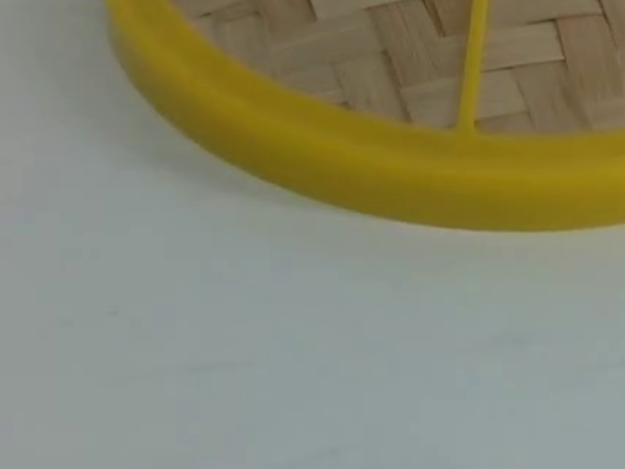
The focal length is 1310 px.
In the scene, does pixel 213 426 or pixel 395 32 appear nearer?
pixel 213 426

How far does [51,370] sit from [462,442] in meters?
0.086

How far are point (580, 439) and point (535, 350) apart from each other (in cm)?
2.7

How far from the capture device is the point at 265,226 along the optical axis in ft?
1.029

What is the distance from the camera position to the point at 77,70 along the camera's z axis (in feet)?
1.188

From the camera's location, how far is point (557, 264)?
11.92 inches

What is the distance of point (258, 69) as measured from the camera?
1.082ft

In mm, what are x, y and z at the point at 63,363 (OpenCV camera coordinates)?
(-51, 27, 279)

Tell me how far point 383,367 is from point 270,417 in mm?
27

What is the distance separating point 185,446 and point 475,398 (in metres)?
0.060

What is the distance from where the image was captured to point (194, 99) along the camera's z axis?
0.329 meters

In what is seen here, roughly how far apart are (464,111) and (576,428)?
90 mm

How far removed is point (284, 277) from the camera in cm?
29.9

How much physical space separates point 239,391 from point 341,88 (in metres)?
0.088

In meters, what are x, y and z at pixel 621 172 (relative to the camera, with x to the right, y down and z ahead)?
(0.073, -0.015, 0.308)

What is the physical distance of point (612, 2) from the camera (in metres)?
0.342

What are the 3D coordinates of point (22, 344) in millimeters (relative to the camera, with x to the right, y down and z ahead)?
(-60, 23, 283)

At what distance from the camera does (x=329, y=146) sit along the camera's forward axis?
313 mm

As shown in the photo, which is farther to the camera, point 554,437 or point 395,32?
point 395,32

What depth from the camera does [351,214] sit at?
317 mm
